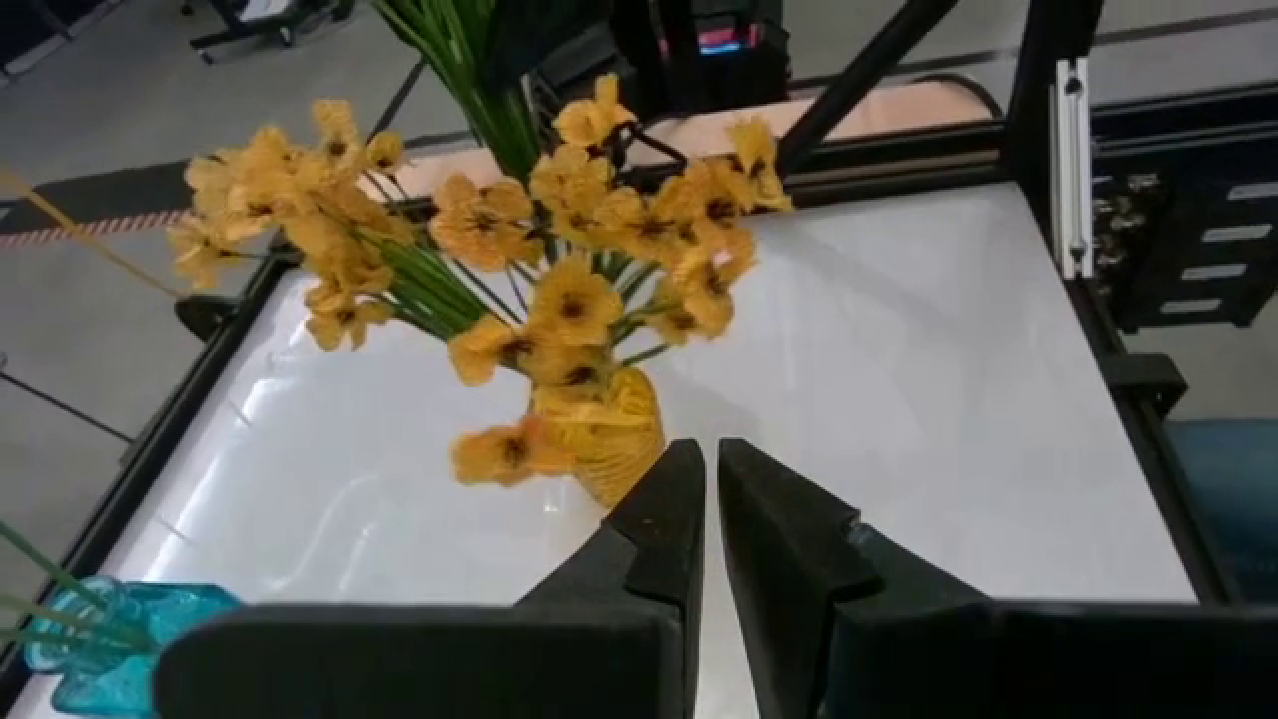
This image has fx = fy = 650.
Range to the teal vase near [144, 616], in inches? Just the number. 13.1
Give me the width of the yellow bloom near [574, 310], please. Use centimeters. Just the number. 2.9
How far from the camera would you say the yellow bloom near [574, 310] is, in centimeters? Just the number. 22.8
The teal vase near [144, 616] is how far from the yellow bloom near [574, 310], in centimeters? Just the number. 29.8
